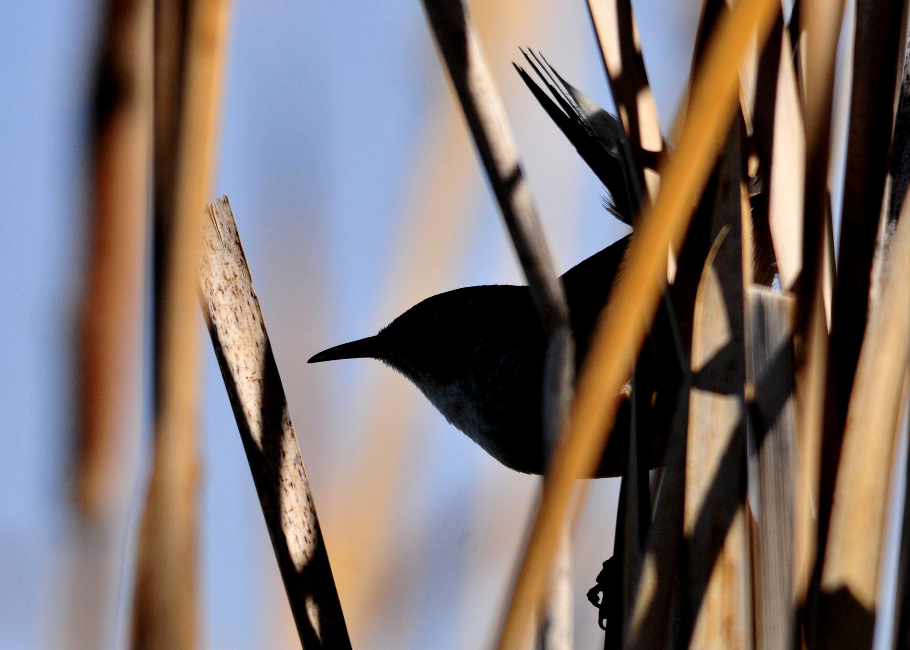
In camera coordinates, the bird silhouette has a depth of 257 mm.
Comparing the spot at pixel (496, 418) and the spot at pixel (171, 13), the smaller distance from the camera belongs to the spot at pixel (171, 13).
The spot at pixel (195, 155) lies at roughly 127 mm from the camera.
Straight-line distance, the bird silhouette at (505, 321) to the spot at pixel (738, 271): 104 mm.
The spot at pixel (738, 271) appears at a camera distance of 157 mm.
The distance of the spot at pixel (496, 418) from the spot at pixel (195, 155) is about 131 mm.
